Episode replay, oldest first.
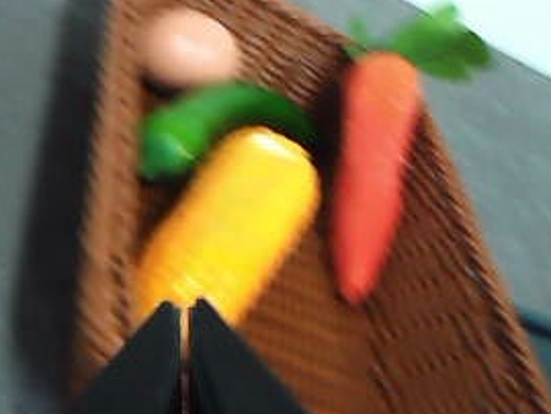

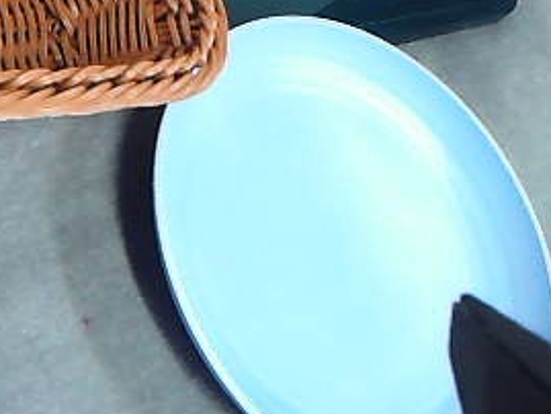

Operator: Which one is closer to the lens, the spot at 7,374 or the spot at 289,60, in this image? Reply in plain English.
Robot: The spot at 7,374, by the look of it.
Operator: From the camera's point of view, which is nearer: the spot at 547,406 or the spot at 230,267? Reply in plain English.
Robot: The spot at 547,406, by the look of it.
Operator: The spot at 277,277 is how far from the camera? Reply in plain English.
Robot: 375 millimetres or so.
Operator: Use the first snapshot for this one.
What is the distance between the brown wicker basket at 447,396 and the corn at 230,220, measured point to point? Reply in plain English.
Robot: My estimate is 117 millimetres.
